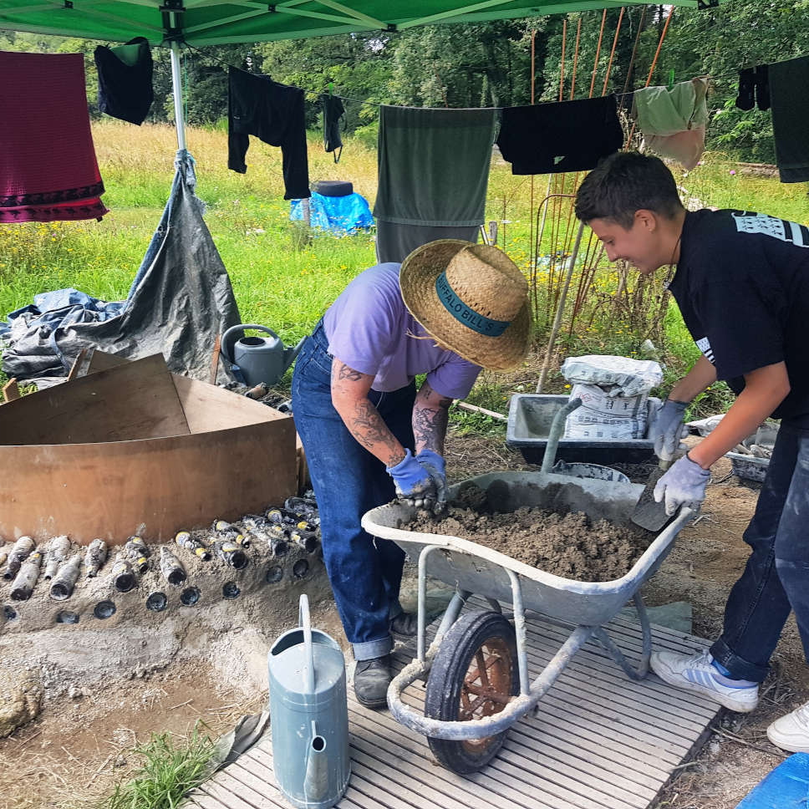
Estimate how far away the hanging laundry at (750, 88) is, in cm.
425.8
